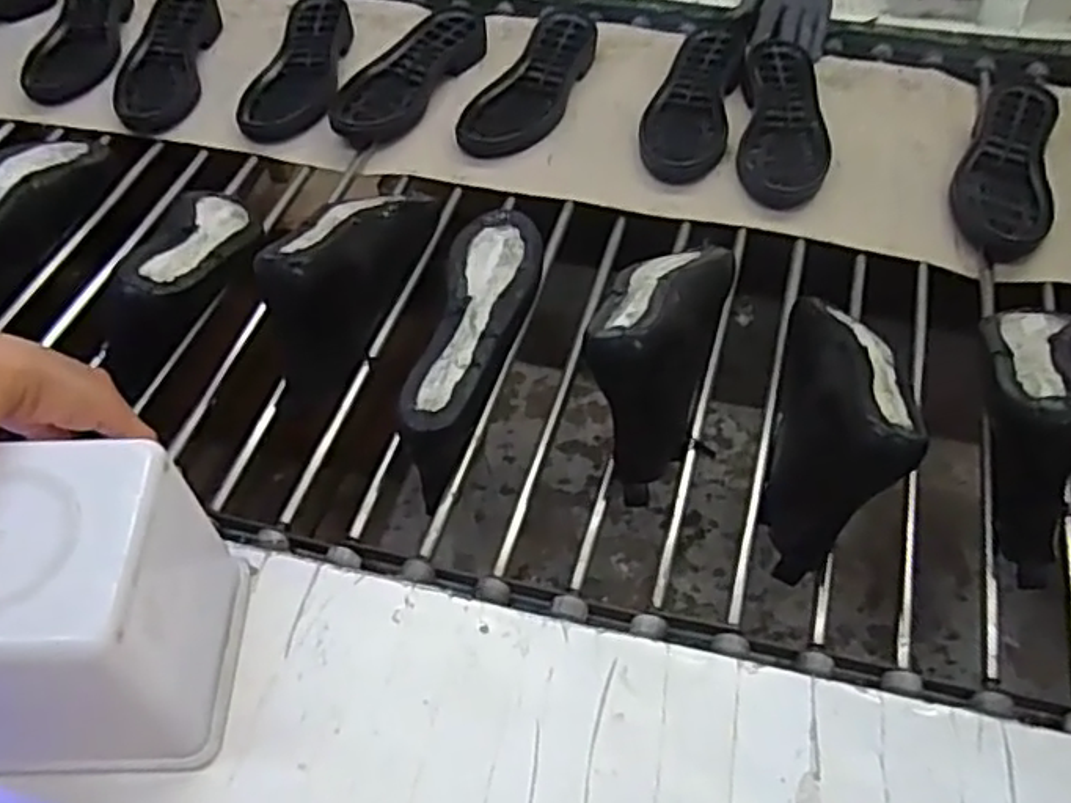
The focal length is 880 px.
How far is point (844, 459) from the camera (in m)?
0.635
